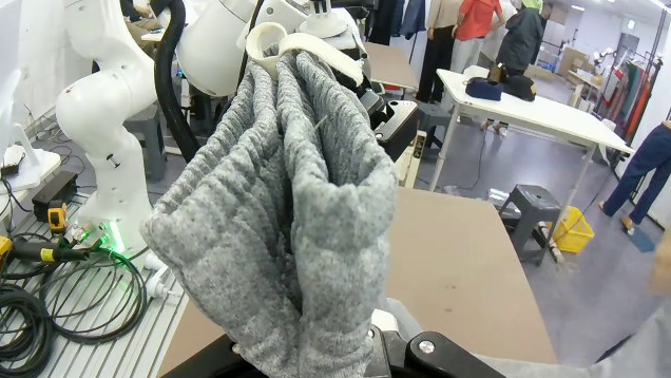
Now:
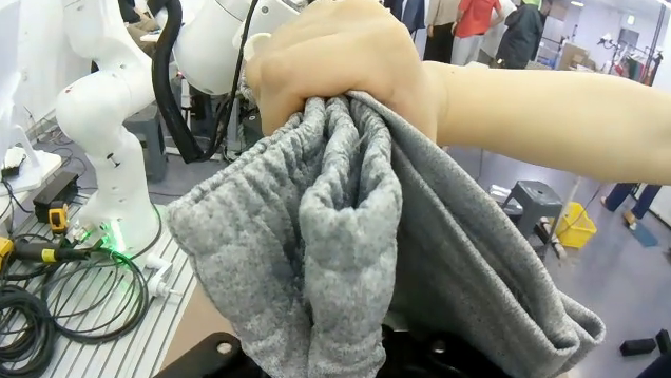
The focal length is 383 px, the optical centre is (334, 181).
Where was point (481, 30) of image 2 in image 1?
[482, 33]
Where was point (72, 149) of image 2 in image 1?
[71, 147]
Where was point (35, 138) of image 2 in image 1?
[34, 136]
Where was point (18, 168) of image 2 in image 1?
[17, 166]
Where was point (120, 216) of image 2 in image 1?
[119, 217]
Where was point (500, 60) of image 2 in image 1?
[500, 64]
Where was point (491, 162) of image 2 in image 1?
[489, 165]
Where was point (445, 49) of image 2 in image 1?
[446, 51]
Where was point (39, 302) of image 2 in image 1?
[37, 301]
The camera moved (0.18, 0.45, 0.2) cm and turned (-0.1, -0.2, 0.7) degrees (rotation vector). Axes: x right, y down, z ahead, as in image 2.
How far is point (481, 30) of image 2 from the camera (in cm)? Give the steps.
In image 1: (482, 33)
Lens distortion: too large to triangulate
Depth ~ 348.6 cm
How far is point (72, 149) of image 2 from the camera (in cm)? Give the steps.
In image 1: (71, 147)
Lens distortion: too large to triangulate
Depth ~ 244.9 cm
